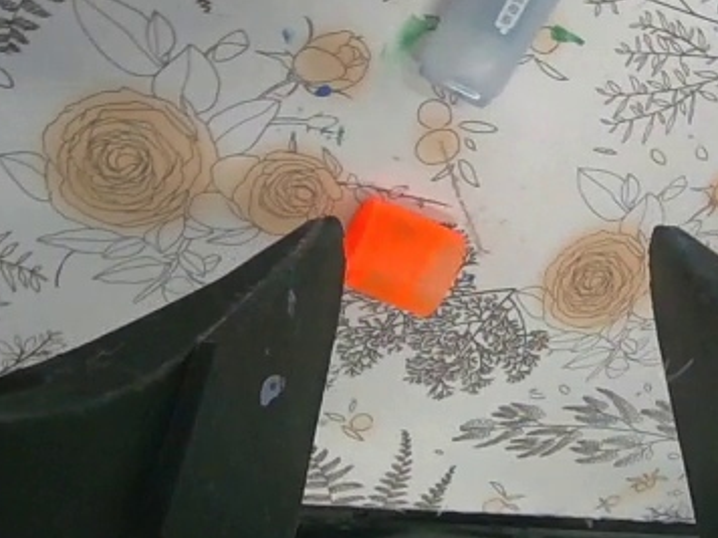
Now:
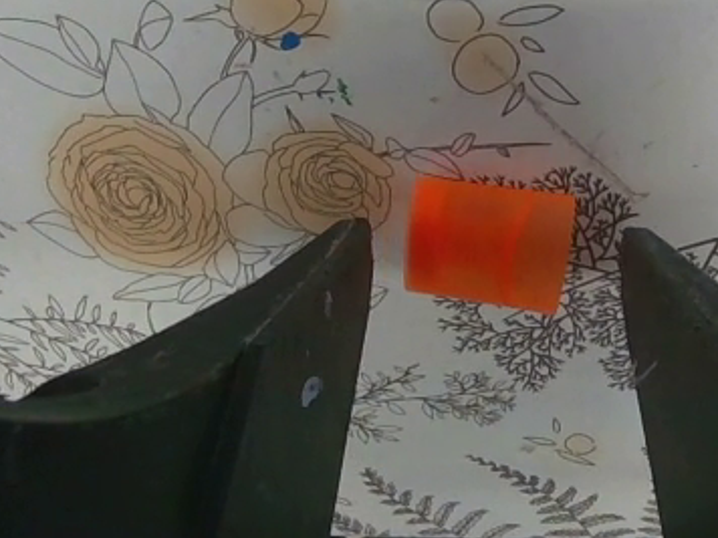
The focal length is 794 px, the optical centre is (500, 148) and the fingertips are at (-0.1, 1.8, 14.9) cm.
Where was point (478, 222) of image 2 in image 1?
[403, 243]
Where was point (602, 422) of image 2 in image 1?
[387, 406]
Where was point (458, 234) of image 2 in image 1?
[386, 249]
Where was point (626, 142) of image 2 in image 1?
[492, 216]
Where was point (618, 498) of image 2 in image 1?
[367, 469]
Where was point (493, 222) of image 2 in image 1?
[413, 245]
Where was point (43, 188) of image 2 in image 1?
[37, 132]
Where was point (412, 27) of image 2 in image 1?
[407, 110]
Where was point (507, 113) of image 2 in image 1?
[434, 180]
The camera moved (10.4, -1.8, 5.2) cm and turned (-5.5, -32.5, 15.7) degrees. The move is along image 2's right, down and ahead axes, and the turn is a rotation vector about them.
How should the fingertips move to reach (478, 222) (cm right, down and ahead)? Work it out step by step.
Match in image 1: (403, 243)
Lens distortion: small
Corrected for the turn = (403, 243) rotated by (5.5, 32.5, -15.7) degrees = (895, 129)
Disparity in x = 895 - 478 = 417 px
Pixels from centre = 895 - 500 = 395 px
Depth = (focal length * move right - pixels from centre * move ahead) / disparity = (794 * 10.4 - 395 * 5.2) / 417 = (8257.6 - 2054) / 417 = 6203.6 / 417 = 14.9 cm
Right of the camera = (x - centre x) * depth / focal length = (478 - 500) * 14.9 / 794 = -0.4 cm
Down from the camera = (y - centre y) * depth / focal length = (222 - 148) * 14.9 / 794 = 1.4 cm
Offset = (right, down, depth) - fingertips = (-0.4, 1.4, 14.9) - (-0.1, 1.8, 14.9) = (-0.3, -0.4, 0.0) cm
If I closed now, would that point be between the fingertips? yes
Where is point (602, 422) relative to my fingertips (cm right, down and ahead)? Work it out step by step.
Match in image 1: (387, 406)
Lens distortion: small
Corrected for the turn = (387, 406) rotated by (5.5, 32.5, -15.7) degrees = (925, 303)
Disparity in x = 925 - 602 = 323 px
Pixels from centre = 925 - 500 = 425 px
Depth = (focal length * move right - pixels from centre * move ahead) / disparity = (794 * 10.4 - 425 * 5.2) / 323 = (8257.6 - 2210) / 323 = 6047.6 / 323 = 18.7 cm
Right of the camera = (x - centre x) * depth / focal length = (602 - 500) * 18.7 / 794 = 2.4 cm
Down from the camera = (y - centre y) * depth / focal length = (422 - 148) * 18.7 / 794 = 6.5 cm
Offset = (right, down, depth) - fingertips = (2.4, 6.5, 18.7) - (-0.1, 1.8, 14.9) = (2.5, 4.7, 3.8) cm
If I closed now, would that point be between the fingertips? no
